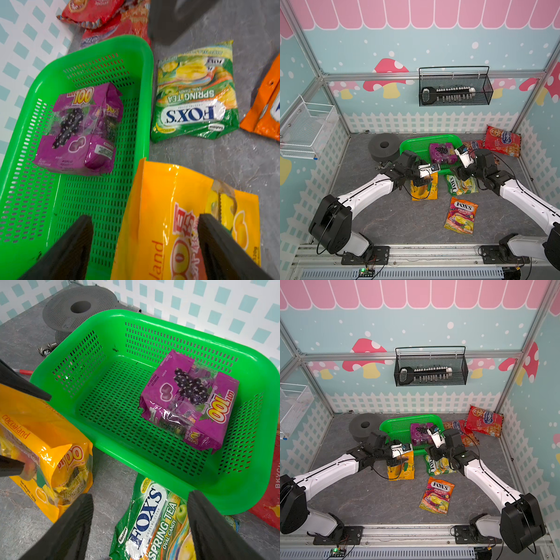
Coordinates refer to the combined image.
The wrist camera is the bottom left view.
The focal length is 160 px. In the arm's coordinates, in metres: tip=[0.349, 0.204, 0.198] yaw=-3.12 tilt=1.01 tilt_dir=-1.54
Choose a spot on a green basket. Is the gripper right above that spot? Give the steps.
Green basket: at (273, 381)
Spot straight below the gripper: (143, 513)
Error right in the picture ≈ 0.210 m
Error up in the picture ≈ 0.168 m
Picture right, in the arm's axes = (cos(yaw), sin(yaw)) = (cos(-3.12), sin(-3.12)) = (-1.000, -0.022)
Picture up, in the arm's axes = (-sin(yaw), cos(yaw)) = (0.022, -1.000)
Move = error right × picture right + error up × picture up = 0.210 × (-1.000, -0.022) + 0.168 × (0.022, -1.000) = (-0.206, -0.173) m
Goal = tip + move = (0.349, 0.204) + (-0.206, -0.173) = (0.143, 0.031) m
Length of the move = √((-0.206)² + (-0.173)²) = 0.269 m
Lined up (within 0.02 m)? 0.269 ≥ 0.02, so no
